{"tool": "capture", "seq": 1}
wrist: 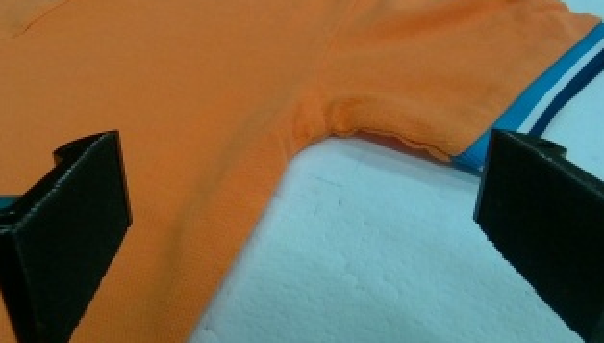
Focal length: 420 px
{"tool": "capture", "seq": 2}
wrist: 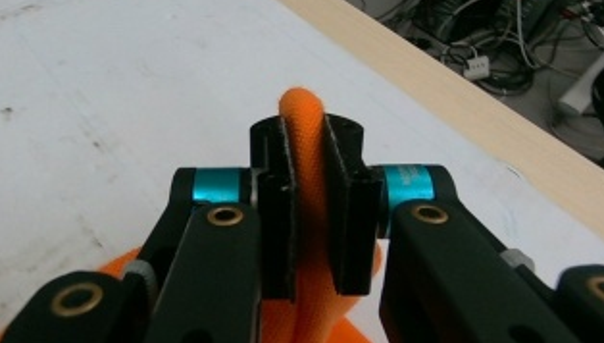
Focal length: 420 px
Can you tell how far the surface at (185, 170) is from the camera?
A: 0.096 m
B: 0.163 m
A

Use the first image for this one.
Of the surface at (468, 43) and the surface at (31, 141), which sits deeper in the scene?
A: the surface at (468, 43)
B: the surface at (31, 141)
A

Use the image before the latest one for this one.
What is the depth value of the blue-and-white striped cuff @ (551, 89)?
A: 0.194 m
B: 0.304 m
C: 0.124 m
A

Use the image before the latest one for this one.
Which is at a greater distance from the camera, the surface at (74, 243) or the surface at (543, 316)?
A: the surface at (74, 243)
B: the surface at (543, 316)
B

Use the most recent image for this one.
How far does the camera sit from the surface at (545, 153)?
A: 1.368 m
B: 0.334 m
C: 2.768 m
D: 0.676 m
B

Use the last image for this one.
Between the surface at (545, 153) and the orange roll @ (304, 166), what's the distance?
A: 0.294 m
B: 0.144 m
A

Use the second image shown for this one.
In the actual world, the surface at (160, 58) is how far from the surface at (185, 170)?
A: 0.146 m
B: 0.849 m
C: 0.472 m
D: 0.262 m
D

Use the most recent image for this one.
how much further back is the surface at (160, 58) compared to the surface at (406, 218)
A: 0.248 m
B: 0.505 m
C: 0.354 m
A

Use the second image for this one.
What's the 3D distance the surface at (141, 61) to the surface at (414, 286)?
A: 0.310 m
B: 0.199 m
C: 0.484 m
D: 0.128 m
A

